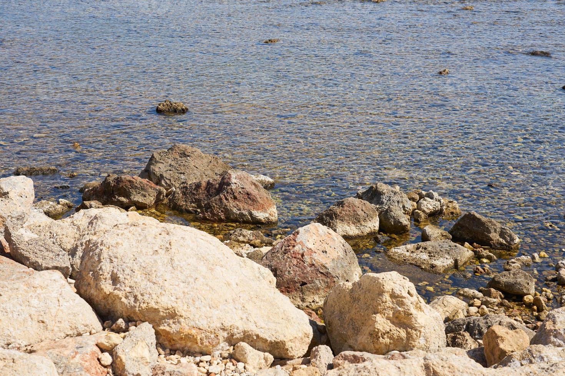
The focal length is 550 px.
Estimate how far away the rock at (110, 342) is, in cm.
655.9
